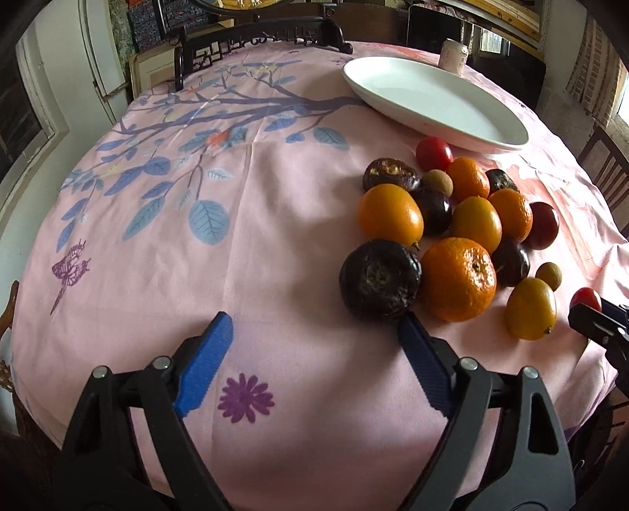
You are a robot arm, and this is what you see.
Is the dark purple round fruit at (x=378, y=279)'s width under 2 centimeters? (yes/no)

No

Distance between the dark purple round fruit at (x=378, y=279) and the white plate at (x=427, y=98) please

Approx. 29.2 centimeters

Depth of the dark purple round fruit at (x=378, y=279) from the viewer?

Approx. 10.7 centimeters

